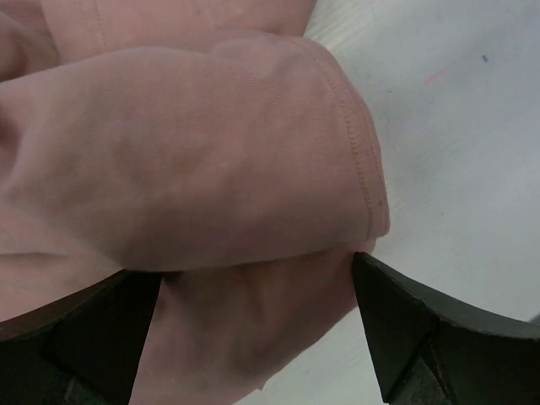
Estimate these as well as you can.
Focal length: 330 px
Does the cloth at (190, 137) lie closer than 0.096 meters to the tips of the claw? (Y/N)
Y.
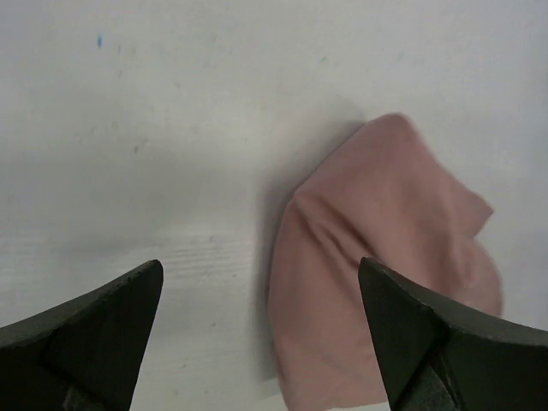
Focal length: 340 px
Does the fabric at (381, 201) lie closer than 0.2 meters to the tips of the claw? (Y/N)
Y.
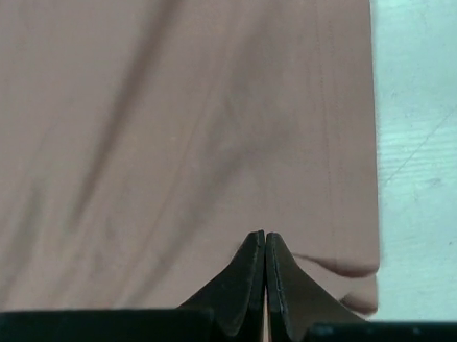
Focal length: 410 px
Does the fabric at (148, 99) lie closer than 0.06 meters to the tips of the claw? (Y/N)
N.
